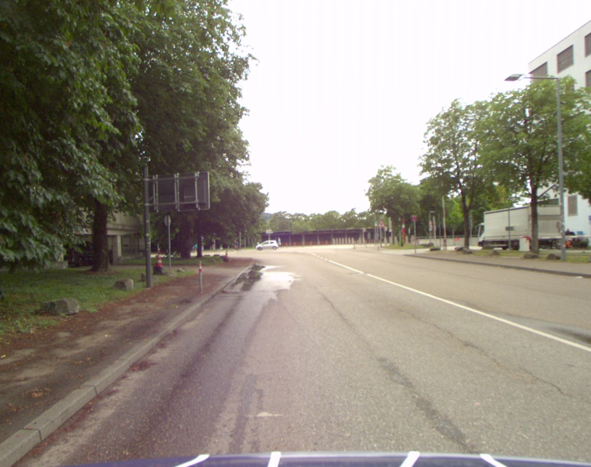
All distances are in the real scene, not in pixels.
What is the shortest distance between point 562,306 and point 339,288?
6.79 metres

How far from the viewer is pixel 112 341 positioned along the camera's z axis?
669cm

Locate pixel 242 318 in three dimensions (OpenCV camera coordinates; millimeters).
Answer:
(-1255, 1959, 9249)

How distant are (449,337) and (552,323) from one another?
229cm

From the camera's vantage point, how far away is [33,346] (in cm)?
641

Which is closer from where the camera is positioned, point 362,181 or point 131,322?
point 131,322

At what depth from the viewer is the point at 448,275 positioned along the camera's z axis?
16898 mm

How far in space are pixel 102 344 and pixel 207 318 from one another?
9.92ft

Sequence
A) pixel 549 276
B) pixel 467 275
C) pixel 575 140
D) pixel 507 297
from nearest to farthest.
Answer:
pixel 507 297 < pixel 549 276 < pixel 467 275 < pixel 575 140

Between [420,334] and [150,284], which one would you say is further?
[150,284]

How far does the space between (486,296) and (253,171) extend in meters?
24.1

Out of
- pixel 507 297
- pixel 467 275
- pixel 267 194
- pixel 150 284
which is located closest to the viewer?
pixel 507 297

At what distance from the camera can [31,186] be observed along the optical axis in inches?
274

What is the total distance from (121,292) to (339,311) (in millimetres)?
6884

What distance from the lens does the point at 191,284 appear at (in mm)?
16027

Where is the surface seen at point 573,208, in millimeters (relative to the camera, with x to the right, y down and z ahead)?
(27147, -2369, 41658)

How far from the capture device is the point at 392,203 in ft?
150

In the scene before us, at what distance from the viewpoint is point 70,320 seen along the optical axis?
8266 mm

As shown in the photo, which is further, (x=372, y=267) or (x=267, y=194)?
(x=267, y=194)

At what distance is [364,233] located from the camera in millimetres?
72577

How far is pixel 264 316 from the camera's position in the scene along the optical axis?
9474 mm

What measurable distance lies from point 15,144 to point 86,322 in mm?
3774

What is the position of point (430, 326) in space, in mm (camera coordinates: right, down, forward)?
(2521, 1774, 7818)
